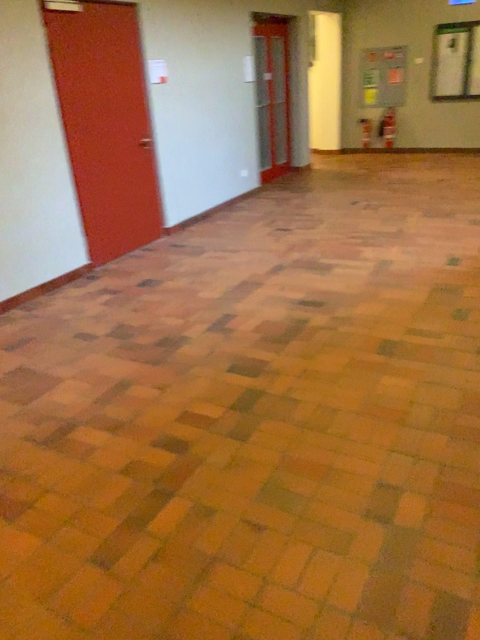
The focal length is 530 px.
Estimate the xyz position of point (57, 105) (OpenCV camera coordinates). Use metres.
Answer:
(-1.47, -1.69, 4.32)

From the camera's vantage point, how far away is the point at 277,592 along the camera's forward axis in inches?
67.8

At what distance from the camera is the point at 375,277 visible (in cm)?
418

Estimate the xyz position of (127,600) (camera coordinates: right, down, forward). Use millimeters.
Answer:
(-363, 935, 1733)

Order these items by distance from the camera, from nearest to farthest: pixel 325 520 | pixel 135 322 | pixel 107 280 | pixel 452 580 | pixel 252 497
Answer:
pixel 452 580 → pixel 325 520 → pixel 252 497 → pixel 135 322 → pixel 107 280

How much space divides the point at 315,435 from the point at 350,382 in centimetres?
49

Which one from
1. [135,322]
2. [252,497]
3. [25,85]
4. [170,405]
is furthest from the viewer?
[25,85]

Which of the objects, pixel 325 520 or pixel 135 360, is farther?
pixel 135 360

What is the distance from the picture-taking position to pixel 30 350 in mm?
3451

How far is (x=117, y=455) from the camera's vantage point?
2.42m

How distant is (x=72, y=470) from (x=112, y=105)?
3.59 meters

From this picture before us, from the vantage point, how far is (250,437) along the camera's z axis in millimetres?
2469

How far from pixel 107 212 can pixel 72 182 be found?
48cm

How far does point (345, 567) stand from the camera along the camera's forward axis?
70.5 inches

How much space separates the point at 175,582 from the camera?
1.78 metres

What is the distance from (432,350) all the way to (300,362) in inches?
30.5

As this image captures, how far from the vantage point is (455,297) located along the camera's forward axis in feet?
12.3

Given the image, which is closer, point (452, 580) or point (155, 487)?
point (452, 580)

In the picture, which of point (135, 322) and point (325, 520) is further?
point (135, 322)

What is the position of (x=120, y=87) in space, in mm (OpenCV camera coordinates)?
(-1079, -2047, 4828)

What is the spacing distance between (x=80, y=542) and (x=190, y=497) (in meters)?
0.44

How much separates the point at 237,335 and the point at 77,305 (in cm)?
140

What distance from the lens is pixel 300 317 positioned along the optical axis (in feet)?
11.8
